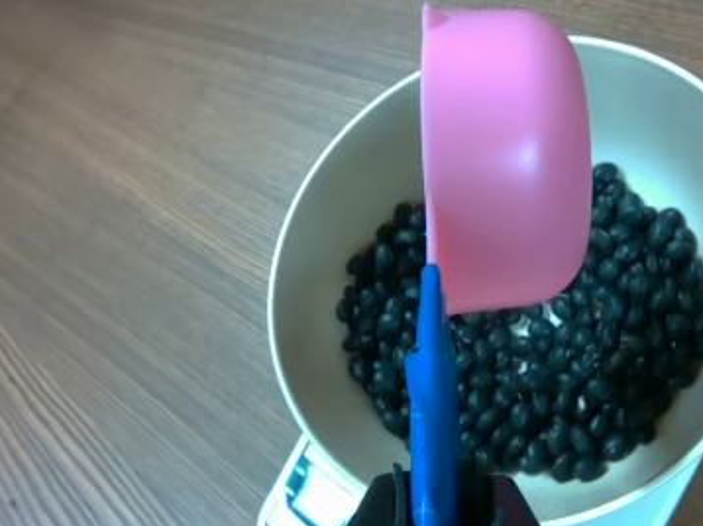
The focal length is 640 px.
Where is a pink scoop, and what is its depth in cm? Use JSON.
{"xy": [505, 120], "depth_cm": 12.5}
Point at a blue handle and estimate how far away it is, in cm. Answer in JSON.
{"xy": [431, 362], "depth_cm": 9.2}
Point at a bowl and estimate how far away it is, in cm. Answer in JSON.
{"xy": [672, 134], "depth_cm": 22.0}
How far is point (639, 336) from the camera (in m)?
0.224
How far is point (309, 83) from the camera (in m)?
0.409
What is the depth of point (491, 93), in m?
0.126
